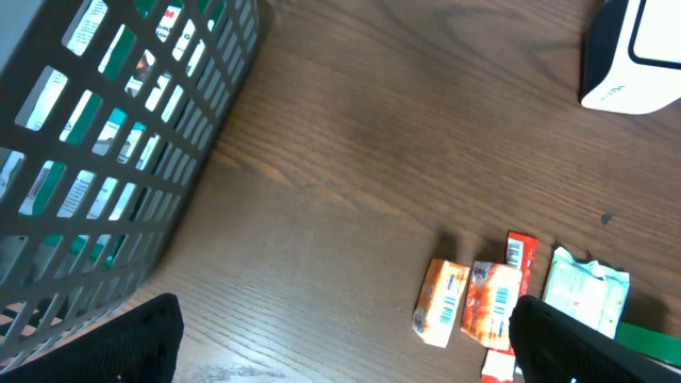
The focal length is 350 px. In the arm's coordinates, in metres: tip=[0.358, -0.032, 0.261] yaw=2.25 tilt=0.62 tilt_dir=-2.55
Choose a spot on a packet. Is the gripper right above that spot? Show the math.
Packet: pixel (445, 278)
Where the gripper would land: (325, 266)
Gap right in the picture ≈ 0.107 m
Gap up in the picture ≈ -0.007 m
Picture right, in the arm's axes = (cos(yaw), sin(yaw)) = (cos(2.25), sin(2.25)) = (-0.628, 0.778)
Picture up, in the arm's axes = (-sin(yaw), cos(yaw)) = (-0.778, -0.628)
Move = gap right * picture right + gap up * picture up = 0.107 * (-0.628, 0.778) + (-0.007) * (-0.778, -0.628) = (-0.062, 0.088) m
Goal = tip + move = (0.358, -0.032) + (-0.062, 0.088) = (0.296, 0.056) m
Length of the move = sqrt((-0.062)^2 + 0.088^2) = 0.108 m
Lined up (within 0.02 m)? 0.108 >= 0.02, so no
